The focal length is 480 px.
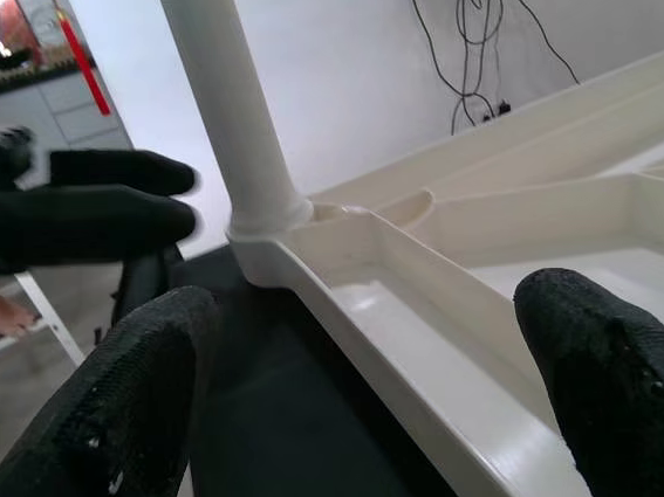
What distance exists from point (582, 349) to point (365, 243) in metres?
0.202

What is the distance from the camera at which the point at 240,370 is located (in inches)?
9.93

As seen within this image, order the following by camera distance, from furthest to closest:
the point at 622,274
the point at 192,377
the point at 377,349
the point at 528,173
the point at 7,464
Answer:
the point at 528,173, the point at 622,274, the point at 377,349, the point at 192,377, the point at 7,464

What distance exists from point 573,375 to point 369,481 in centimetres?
12.8

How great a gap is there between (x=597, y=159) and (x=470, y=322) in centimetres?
20.4

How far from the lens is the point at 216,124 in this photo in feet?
0.842

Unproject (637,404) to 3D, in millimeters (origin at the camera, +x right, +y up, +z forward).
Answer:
(42, -22, 65)

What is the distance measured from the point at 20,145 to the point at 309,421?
0.573 ft

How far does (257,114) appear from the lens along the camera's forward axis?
257 mm

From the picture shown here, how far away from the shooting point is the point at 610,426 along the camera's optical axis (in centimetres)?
7.1

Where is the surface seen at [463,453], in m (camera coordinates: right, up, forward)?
(0.038, -0.059, 0.136)

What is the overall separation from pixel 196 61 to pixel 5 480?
0.223 meters

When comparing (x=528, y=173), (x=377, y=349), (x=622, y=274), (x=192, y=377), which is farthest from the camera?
(x=528, y=173)

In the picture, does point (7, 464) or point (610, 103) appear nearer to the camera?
point (7, 464)

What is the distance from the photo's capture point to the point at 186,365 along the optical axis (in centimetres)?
8.1

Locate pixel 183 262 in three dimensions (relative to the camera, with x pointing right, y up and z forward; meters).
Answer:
(-0.112, -0.011, 0.357)

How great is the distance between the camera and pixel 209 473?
199mm

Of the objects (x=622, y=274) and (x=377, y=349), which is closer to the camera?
(x=377, y=349)

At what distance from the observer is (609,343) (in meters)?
0.071

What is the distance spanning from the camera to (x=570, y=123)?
0.368 meters

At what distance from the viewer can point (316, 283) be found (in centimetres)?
22.7

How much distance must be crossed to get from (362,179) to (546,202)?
0.112 metres
